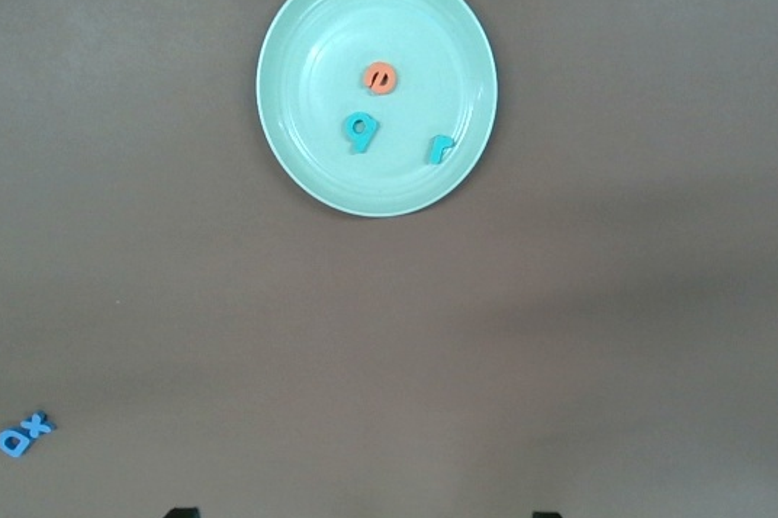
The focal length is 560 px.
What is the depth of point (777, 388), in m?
0.602
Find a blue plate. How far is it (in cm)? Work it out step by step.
Location: (351, 19)
Edges: (257, 92), (497, 92)
Apparent size = 497 - 257 = 240 px
Real size ≈ 19.8 cm
Distance from the camera = focal length * real size / apparent size = 560 * 19.8 / 240 = 46.2 cm
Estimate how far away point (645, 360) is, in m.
0.586
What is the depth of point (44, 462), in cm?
61.3
